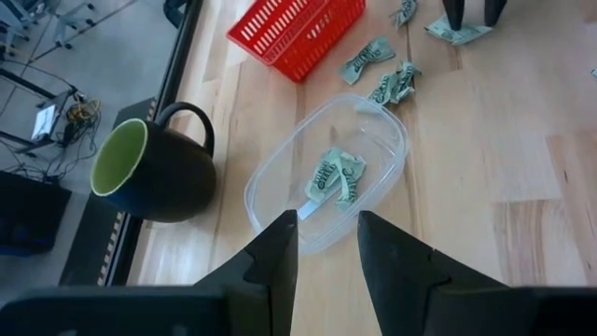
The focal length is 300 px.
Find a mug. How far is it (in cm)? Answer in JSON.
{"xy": [154, 168], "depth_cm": 28.6}
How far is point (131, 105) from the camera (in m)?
2.290
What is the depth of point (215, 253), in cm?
32.9
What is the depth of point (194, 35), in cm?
53.3
